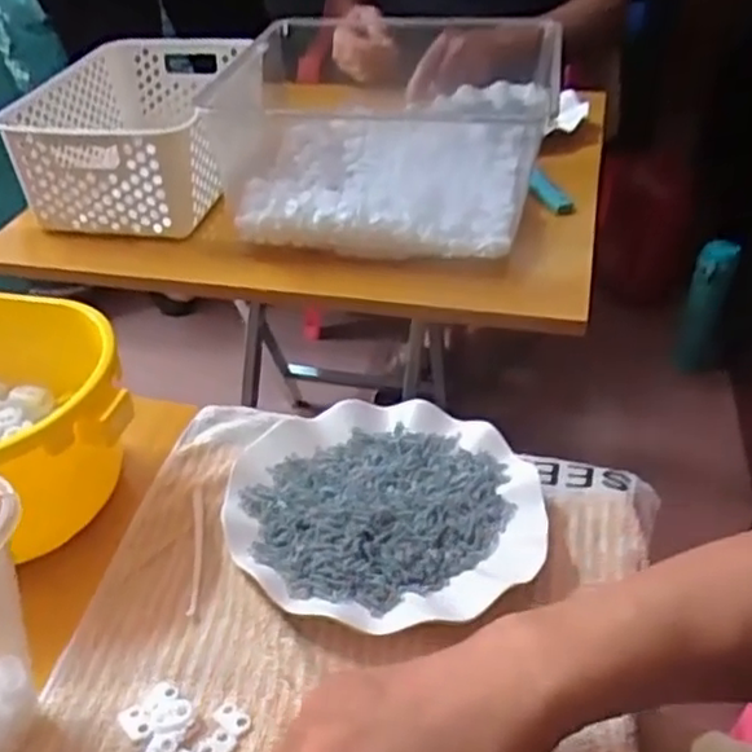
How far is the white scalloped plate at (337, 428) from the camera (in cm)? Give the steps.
Edges: (220, 516), (547, 516)
Actual span ≈ 19.6 cm
Span in pixels = 547 - 220 = 327 px
Focal length ≈ 810 px
Distance from the camera = focal length · actual span / span in pixels = 810 · 19.6 / 327 = 48.6 cm
